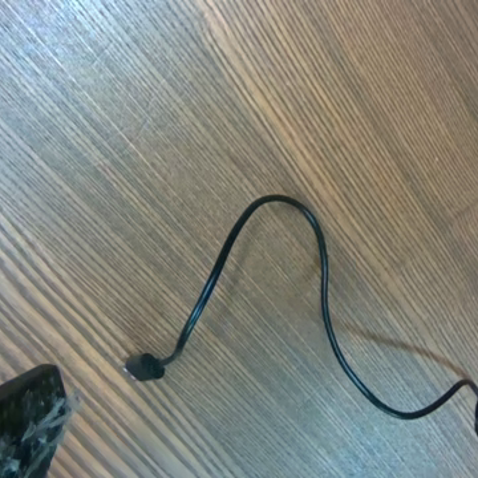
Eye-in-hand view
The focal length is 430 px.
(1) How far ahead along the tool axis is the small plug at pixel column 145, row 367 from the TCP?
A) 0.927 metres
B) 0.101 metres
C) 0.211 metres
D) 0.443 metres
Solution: B)
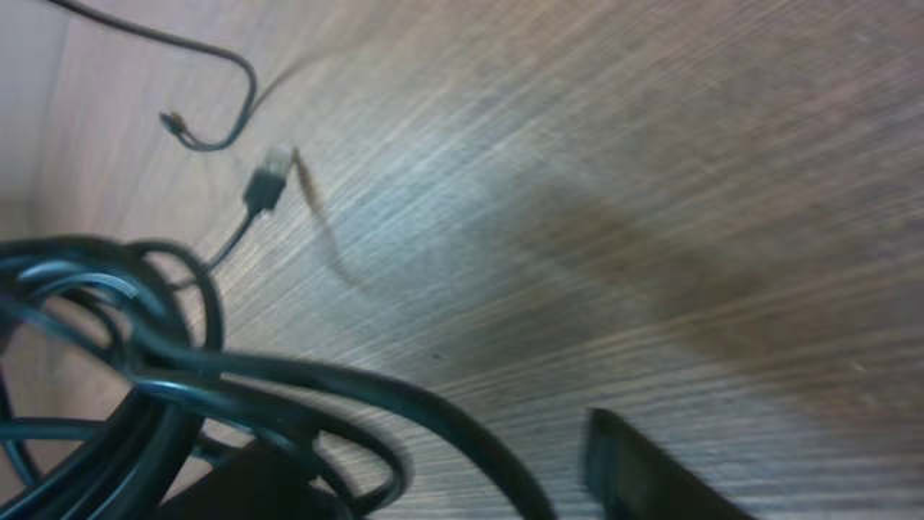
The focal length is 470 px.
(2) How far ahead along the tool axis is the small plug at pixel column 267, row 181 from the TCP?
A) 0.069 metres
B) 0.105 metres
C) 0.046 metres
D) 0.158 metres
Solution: D)
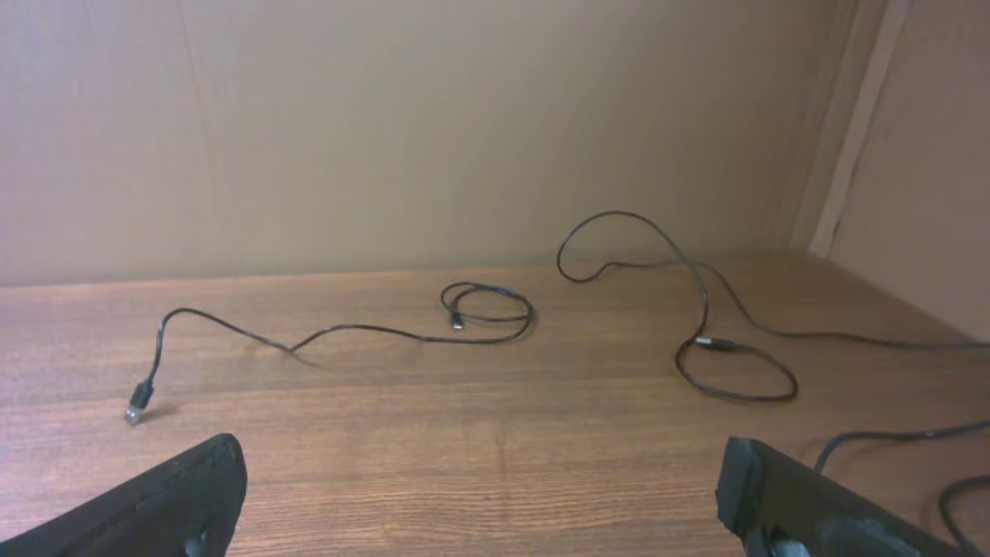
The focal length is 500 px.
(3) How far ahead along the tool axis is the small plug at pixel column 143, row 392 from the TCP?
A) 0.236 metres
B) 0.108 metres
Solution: A)
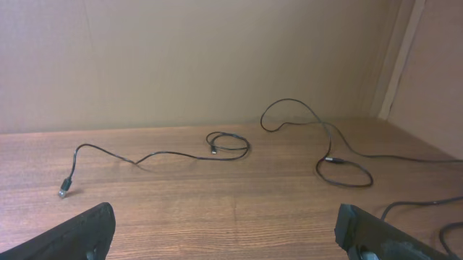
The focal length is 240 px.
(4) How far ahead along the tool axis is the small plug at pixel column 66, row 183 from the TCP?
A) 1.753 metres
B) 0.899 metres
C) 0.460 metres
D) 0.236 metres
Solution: D)
